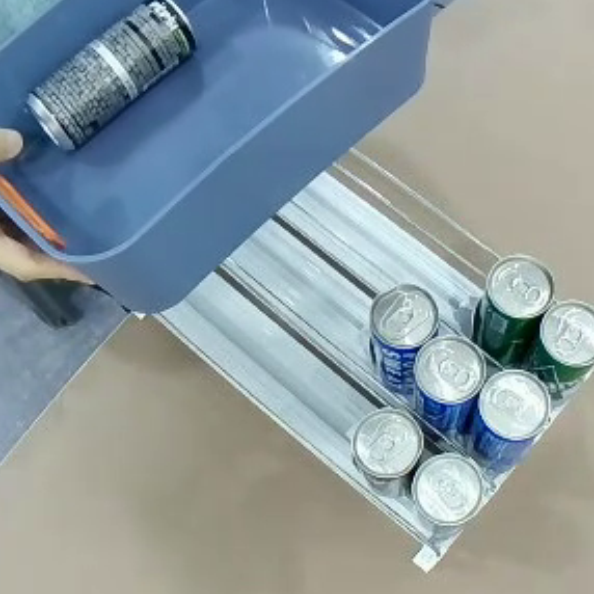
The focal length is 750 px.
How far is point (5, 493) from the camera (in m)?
0.653
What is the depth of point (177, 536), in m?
0.644
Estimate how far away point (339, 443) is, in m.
0.659
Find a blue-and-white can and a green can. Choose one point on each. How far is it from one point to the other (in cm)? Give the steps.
Blue-and-white can: at (451, 366), depth: about 53.2 cm
Green can: at (520, 285), depth: about 54.9 cm
Difference across the image: about 8.1 cm
Depth difference = 54.9 - 53.2 = 1.7 cm
Straight-line distance = sqrt(difference across the image^2 + depth difference^2) = sqrt(8.1^2 + 1.7^2) = 8.3 cm
